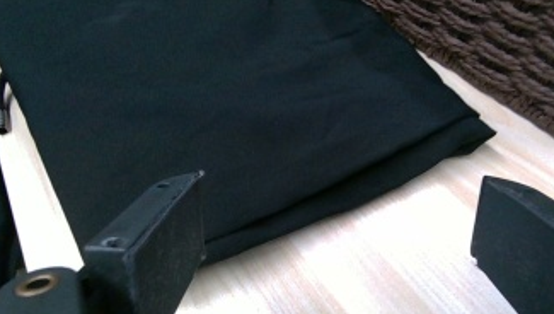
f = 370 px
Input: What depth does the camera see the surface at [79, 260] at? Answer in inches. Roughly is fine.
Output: 7 in
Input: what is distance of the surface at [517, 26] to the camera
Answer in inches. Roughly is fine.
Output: 7 in
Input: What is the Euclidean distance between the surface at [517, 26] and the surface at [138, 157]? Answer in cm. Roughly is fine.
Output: 19 cm
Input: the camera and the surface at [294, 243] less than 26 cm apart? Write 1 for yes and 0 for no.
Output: 1
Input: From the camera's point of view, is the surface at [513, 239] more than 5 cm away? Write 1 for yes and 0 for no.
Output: 1
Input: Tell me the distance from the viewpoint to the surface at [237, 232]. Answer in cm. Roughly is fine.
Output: 15 cm
